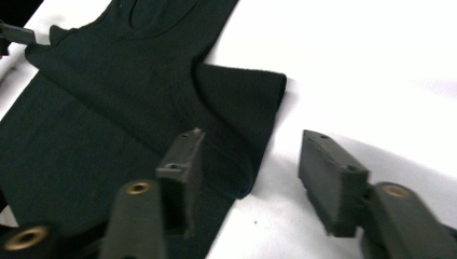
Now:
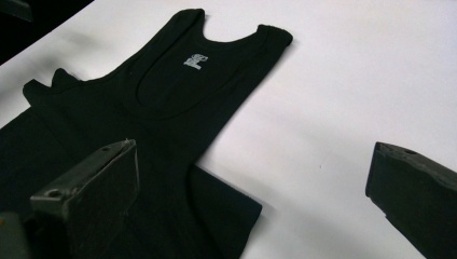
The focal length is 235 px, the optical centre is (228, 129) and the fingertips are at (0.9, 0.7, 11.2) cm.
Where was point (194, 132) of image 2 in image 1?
[195, 31]
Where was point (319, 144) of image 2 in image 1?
out of view
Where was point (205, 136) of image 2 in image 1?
[207, 31]
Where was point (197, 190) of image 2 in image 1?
[206, 83]
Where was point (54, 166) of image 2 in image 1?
[66, 114]
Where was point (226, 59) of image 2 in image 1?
out of view
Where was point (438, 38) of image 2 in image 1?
out of view
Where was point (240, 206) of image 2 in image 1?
[259, 81]
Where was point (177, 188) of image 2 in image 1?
[184, 87]
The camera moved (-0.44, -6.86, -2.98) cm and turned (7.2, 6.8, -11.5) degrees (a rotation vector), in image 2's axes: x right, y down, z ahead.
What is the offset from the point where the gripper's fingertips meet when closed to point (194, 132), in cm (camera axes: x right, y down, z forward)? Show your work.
Same point in image 1: (195, 31)
Lens distortion: small
Without the rotation = (195, 31) rotated by (-7.2, -6.8, 11.5) degrees = (185, 55)
Disparity in y = 55 − 132 = -77 px
Pixels from centre = 55 − 129 = -74 px
Depth = (focal length × move down − pixels from centre × move ahead) / disparity = (235 × (-6.86) − (-74) × (-2.98)) / (-77) = (-1612.1 − 220.52) / (-77) = -1832.62 / (-77) = 23.8 cm
Right of the camera = (x − centre x) × depth / focal length = (194 − 228) × 23.8 / 235 = -3.4 cm
Down from the camera = (y − centre y) × depth / focal length = (132 − 129) × 23.8 / 235 = 0.3 cm
Offset = (right, down, depth) − fingertips = (-3.4, 0.3, 23.8) − (0.9, 0.7, 11.2) = (-4.3, -0.4, 12.6) cm
Between the fingers? no
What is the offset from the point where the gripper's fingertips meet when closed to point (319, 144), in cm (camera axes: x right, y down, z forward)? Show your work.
Same point in image 1: out of view, so can't triangulate
Depth by eye ≈ 19.9 cm
Right of the camera = (x − centre x) × depth / focal length = (319 − 228) × 19.9 / 235 = 7.7 cm
Down from the camera = (y − centre y) × depth / focal length = (144 − 129) × 19.9 / 235 = 1.3 cm
Offset = (right, down, depth) − fingertips = (7.7, 1.3, 19.9) − (0.9, 0.7, 11.2) = (6.8, 0.6, 8.7) cm
Between the fingers? no
